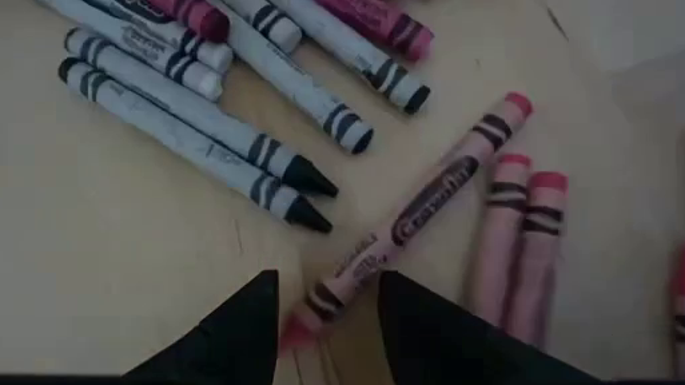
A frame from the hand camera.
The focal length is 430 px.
Teleop check — nudging the hand 5 centimeters forward, would it still be short of the grey crayon near <342, 42>? Answer in JSON.
Answer: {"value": false}
What's the straight-line gap from fingertip to the silvery-grey crayon near <233, 133>? Answer in cm. Answer in JSON.
Answer: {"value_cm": 5.0}
need to line up on the pink crayon near <509, 193>, how much each way
Answer in cm. Answer in JSON. Positive means left and down.
Answer: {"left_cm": -4.3, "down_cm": -2.5}
In the wrist camera, up or down from the end effector centerline, how far is the grey crayon near <342, 42>? Answer in cm. Answer in JSON. Positive means down.
Answer: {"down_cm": -6.0}
Tell me the distance between the camera and the pink crayon near <509, 193>. Answer in cm. Answer in JSON.
Answer: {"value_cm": 10.6}
